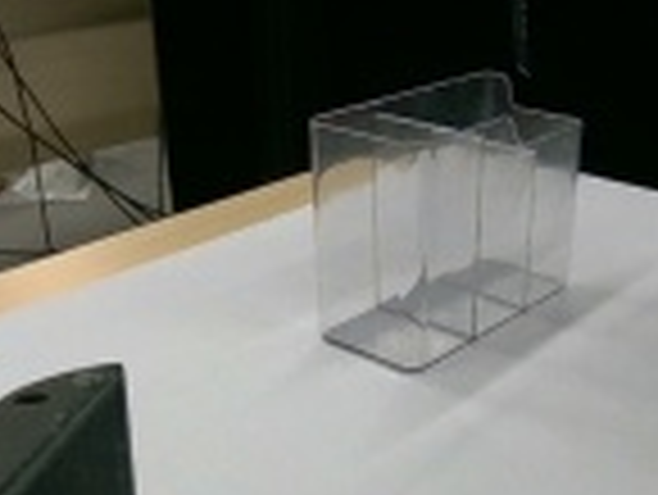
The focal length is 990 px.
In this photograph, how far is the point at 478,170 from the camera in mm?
412

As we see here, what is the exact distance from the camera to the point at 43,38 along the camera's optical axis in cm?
173.0

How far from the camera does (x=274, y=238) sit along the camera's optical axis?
1.882 ft

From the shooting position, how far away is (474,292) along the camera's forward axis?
1.420 feet

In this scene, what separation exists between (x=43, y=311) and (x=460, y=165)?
22.0cm

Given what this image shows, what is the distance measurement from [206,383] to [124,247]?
0.19 metres

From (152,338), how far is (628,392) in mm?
215

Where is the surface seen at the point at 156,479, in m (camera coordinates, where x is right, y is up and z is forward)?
(-0.061, -0.083, 0.352)

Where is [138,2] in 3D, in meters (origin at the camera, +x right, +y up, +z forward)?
(-0.332, 0.428, 1.833)

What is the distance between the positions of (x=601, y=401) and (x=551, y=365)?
3.4cm

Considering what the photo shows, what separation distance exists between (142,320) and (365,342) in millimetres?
112

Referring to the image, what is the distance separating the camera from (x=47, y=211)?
1901mm

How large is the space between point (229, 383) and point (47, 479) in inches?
13.30

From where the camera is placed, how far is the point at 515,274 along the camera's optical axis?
452 mm

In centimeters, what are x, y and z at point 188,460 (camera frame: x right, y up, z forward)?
(-5.1, -7.9, 36.4)

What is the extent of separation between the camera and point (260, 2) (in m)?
1.50

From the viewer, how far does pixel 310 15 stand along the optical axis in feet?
4.79

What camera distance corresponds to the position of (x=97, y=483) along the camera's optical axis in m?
0.09
